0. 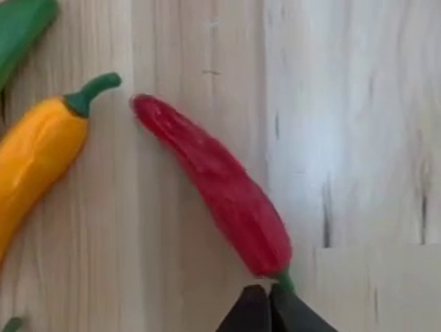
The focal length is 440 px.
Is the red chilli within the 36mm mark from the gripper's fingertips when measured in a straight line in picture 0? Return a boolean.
True

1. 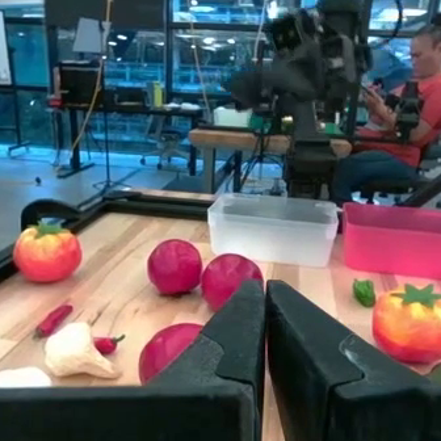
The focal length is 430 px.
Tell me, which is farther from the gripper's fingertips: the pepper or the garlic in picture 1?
The pepper

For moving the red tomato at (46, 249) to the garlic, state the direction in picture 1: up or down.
Down

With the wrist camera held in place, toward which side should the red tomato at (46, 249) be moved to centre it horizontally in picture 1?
Right

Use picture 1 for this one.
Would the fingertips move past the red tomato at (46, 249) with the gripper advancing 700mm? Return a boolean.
True

